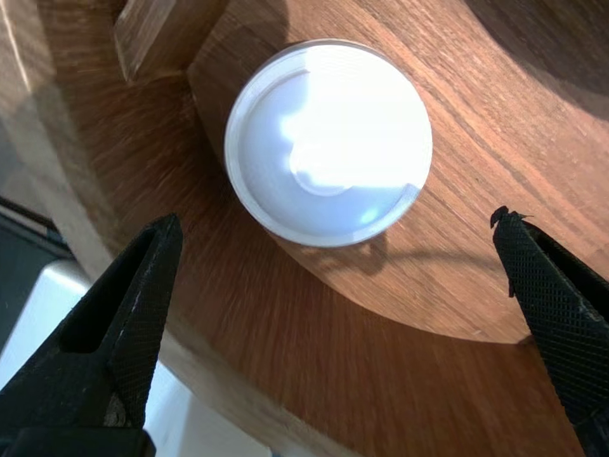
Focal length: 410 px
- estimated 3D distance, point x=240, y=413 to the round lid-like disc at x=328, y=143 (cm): 10.0
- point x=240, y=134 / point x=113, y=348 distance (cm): 9.9
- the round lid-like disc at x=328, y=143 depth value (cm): 15.1
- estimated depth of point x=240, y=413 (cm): 13.8
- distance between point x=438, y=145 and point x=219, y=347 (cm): 14.2
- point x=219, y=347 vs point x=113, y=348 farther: point x=219, y=347
